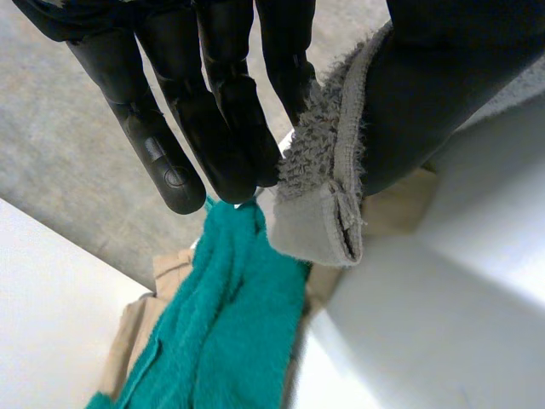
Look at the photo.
What's the depth of the surface at [126, 169] in this frame? Answer in centimetres. Leave out the unit.
Answer: 62.8
Quick one: depth of the surface at [163, 216]? Answer in centimetres. Leave out the unit.
Answer: 67.4
Is the surface at [75, 123] farther from the camera than the surface at [253, 225], or is it the other way around?
Answer: surface at [75, 123]
The surface at [129, 208] is less than 100cm from camera, true? Yes or no?
Answer: yes
From where this photo was taken, how far away is the surface at [59, 207]? Answer in centimetres. Leave out the unit.
Answer: 61.5
Could you tell me how far apart the surface at [129, 208] and the surface at [253, 225] really are? Answer in centimetres. Leave out the unit.
Answer: 38.7
If I'm looking through this camera, how far away is the surface at [8, 208]? Answer in centimetres. Leave out the unit.
Answer: 57.0
